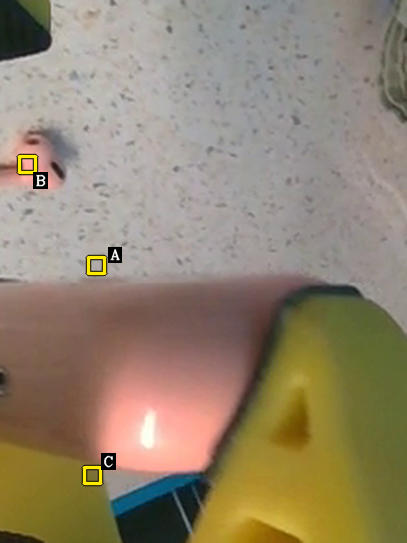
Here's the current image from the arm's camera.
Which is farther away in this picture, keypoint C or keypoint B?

keypoint B

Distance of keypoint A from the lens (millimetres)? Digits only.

384

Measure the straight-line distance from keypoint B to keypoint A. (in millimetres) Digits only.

92

